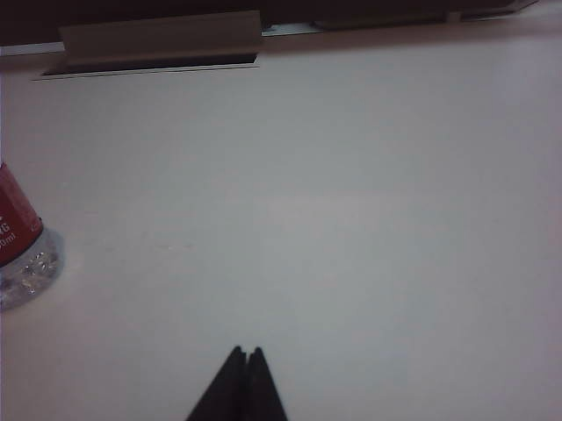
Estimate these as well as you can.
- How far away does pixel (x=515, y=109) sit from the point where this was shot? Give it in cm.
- 42.1 centimeters, roughly.
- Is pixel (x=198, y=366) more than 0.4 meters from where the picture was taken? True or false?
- False
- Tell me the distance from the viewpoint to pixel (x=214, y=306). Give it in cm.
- I'd estimate 25.4 centimeters.
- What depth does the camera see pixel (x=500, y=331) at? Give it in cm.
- I'd estimate 22.0 centimeters.
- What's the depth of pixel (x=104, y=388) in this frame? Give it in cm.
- The depth is 21.8 centimeters.
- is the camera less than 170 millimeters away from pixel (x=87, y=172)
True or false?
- False
